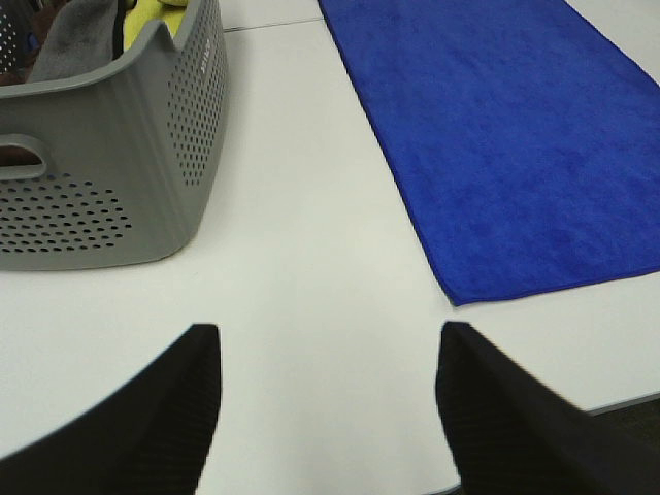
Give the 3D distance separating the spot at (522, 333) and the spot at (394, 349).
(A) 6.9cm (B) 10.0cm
(B) 10.0cm
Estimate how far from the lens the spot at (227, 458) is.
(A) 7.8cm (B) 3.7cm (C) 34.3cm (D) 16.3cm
(C) 34.3cm
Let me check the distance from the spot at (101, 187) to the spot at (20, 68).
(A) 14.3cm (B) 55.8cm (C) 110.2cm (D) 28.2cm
(D) 28.2cm
